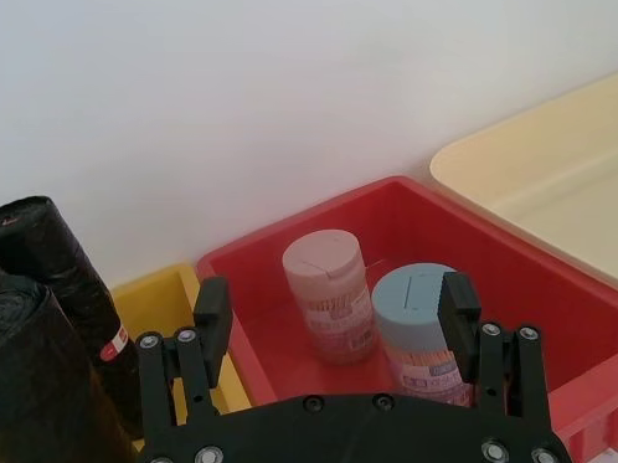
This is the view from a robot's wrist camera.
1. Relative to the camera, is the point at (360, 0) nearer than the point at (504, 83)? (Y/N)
Y
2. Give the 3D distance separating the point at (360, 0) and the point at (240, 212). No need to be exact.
18 cm
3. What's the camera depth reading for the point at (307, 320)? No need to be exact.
32 cm
